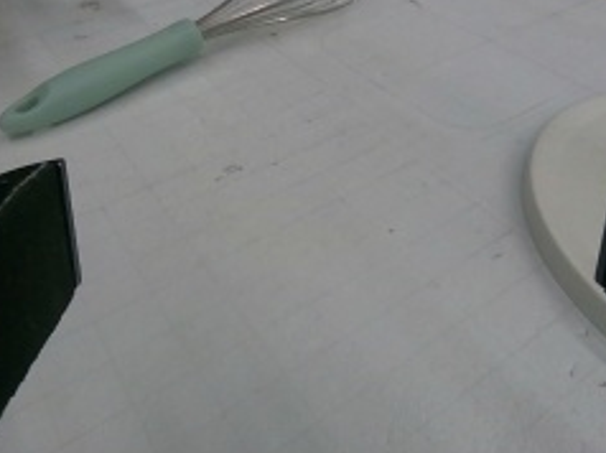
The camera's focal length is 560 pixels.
In a list sorted by increasing x-coordinate, would an object exactly at the image centre come before or after the mint green handle?
Answer:
After.
Suppose the image is mirrored so that its top and bottom trade places. Is the mint green handle then on the right or left side?
Answer:
Left.
